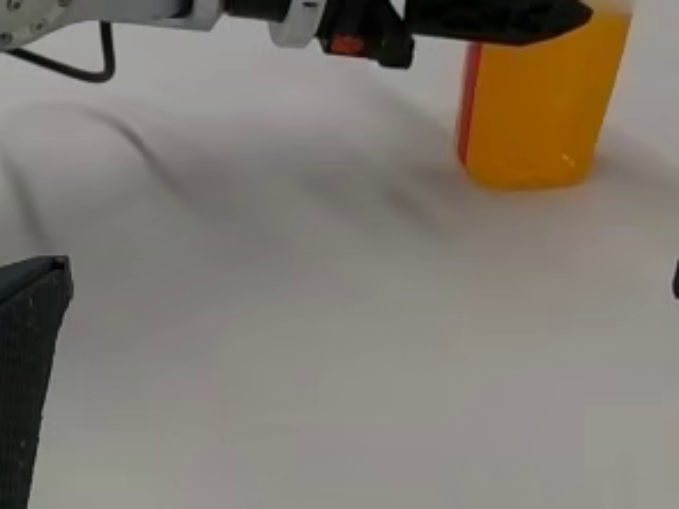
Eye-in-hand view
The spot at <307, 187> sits 39 centimeters from the camera.
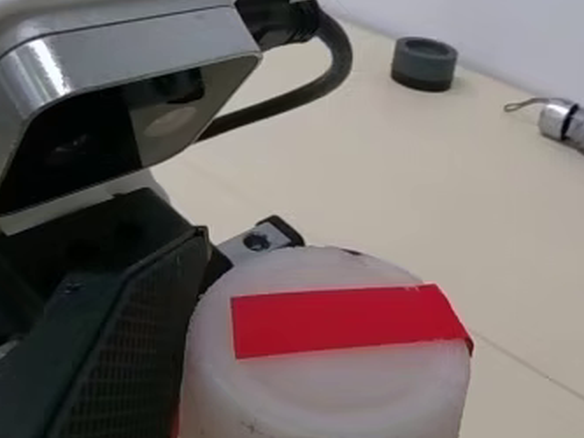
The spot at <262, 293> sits 10 centimeters from the camera.
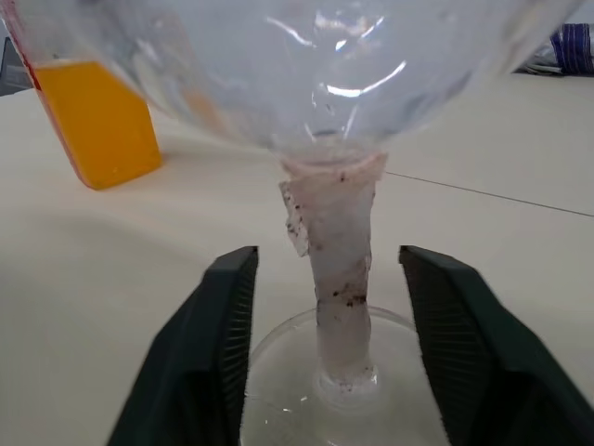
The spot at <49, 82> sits 22 centimeters from the camera.
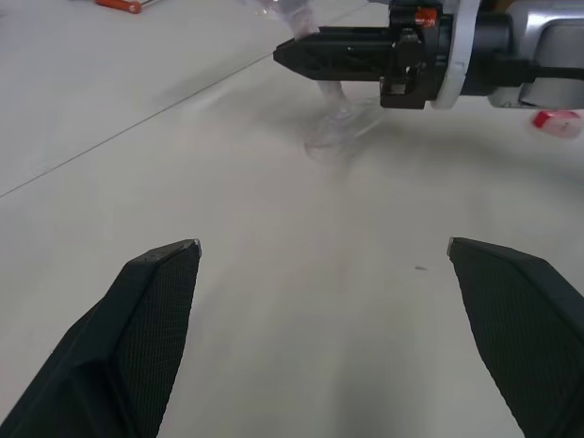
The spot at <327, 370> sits 16 centimeters from the camera.
